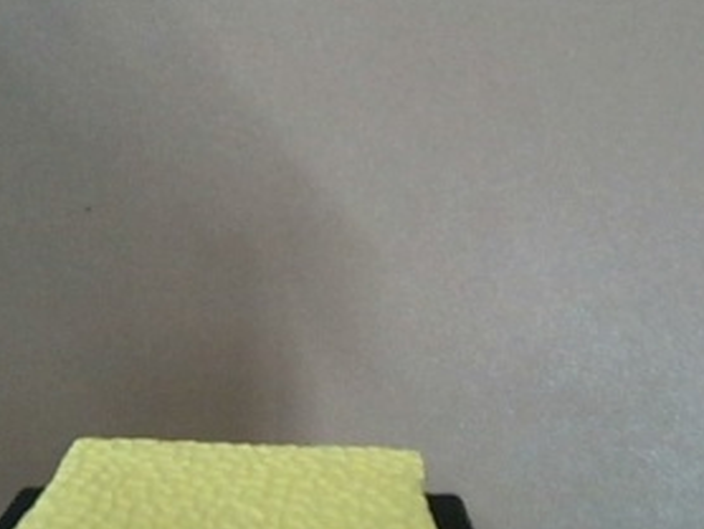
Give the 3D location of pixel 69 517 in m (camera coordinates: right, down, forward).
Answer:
(-0.039, 0.034, 0.134)

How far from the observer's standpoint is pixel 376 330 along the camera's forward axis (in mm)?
219

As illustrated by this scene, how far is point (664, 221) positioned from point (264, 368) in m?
0.094

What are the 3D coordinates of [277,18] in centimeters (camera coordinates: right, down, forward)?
(-1.6, -5.3, 20.7)

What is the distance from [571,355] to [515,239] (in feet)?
0.096

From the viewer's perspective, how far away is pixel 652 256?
0.219 m

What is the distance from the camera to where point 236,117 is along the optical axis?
21.0cm

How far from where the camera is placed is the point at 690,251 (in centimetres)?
22.0

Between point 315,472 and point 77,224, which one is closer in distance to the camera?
point 315,472

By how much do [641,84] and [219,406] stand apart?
0.116m

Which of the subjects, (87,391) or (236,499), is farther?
(87,391)

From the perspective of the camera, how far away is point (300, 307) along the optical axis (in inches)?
8.57

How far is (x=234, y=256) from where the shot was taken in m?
0.215

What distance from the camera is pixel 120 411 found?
0.220 metres

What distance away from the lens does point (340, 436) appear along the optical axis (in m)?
0.223

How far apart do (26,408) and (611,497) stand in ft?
0.437

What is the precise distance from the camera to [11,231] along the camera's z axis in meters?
0.212

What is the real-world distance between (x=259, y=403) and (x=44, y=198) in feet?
0.215

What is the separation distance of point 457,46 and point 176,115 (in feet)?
0.204

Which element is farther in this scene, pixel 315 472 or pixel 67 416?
pixel 67 416

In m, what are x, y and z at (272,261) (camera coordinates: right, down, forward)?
(-0.018, -0.001, 0.216)
